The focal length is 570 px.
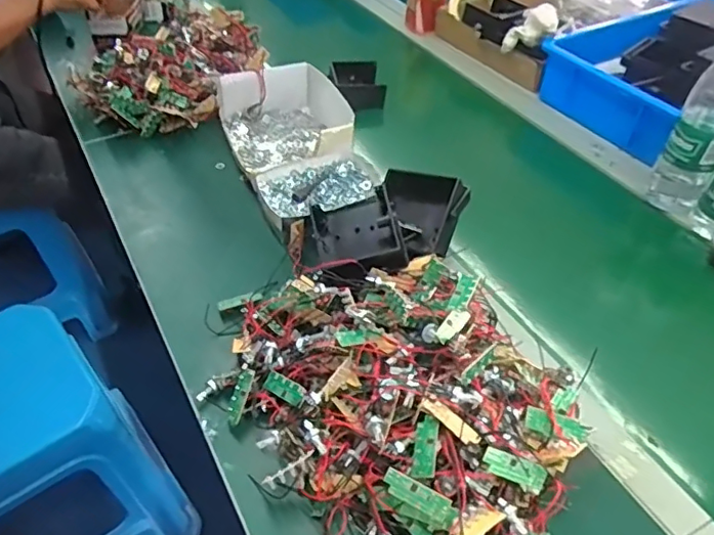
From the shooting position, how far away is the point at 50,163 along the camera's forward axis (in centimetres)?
113.5

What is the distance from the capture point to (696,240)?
77.3 cm

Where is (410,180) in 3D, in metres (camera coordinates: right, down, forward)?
(0.058, -0.097, 0.652)

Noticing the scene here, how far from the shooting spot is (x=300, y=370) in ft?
1.733

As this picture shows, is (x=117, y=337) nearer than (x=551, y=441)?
No

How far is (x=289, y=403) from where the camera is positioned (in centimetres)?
49.7

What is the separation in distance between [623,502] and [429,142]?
872 mm

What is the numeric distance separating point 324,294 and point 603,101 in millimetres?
565

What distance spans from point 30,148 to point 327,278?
0.804m

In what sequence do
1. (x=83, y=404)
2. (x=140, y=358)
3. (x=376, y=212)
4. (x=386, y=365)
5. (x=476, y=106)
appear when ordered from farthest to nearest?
(x=140, y=358) → (x=476, y=106) → (x=83, y=404) → (x=376, y=212) → (x=386, y=365)

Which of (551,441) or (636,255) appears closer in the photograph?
(551,441)

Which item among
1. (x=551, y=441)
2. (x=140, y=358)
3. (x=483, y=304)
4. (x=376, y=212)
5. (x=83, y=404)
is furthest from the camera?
(x=140, y=358)

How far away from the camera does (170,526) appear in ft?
3.542

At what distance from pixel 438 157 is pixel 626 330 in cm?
51.5

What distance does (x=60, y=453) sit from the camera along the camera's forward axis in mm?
784

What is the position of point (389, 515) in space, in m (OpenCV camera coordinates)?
(0.025, 0.192, 0.445)

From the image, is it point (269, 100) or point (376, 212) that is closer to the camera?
point (376, 212)

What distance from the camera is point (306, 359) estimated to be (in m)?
0.535

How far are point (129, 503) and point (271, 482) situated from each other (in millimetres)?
667

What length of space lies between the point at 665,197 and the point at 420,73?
0.551 metres

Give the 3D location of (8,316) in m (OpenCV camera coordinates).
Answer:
(-0.580, 0.082, 0.912)

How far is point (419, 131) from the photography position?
4.043 feet

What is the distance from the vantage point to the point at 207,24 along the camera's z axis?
0.994 metres
